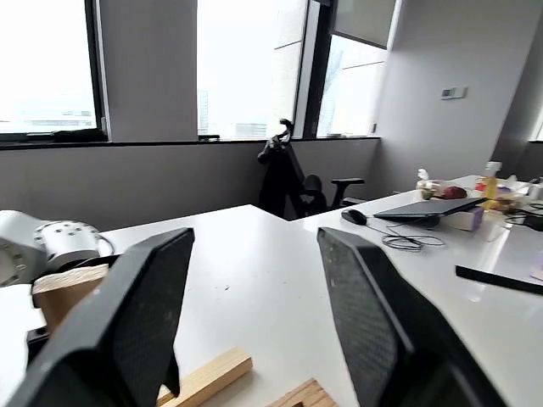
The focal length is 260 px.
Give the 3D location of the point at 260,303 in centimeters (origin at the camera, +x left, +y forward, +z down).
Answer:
(1.0, 46.6, 15.3)

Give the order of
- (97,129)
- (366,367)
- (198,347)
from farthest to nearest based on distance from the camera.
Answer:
(97,129)
(198,347)
(366,367)

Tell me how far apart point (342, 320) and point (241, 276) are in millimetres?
472

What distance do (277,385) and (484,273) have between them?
0.543m

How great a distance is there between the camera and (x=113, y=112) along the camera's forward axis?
3.712ft

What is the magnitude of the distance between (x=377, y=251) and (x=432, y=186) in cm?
119.2

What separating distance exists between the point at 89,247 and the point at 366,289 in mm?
331

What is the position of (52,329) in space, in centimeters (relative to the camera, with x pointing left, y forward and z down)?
(16.2, 19.5, 8.4)

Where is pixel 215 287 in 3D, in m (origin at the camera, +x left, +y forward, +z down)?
(0.098, 0.503, 0.134)

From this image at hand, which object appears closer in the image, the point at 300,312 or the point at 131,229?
the point at 300,312

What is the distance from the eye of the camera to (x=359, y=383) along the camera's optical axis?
70 millimetres

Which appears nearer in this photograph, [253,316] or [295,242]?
[253,316]

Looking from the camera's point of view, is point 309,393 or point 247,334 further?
point 247,334

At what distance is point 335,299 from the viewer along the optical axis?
8.6cm

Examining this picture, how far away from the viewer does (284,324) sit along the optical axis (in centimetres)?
41.9

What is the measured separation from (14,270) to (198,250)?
0.386m

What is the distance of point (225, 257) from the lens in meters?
0.609

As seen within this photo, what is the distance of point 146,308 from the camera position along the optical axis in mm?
67

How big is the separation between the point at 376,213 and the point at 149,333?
95.2 cm

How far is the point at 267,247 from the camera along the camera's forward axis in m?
0.664

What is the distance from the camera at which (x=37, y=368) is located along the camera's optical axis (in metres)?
0.047

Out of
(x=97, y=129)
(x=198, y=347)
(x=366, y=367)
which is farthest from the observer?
(x=97, y=129)

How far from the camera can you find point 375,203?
1.026 metres
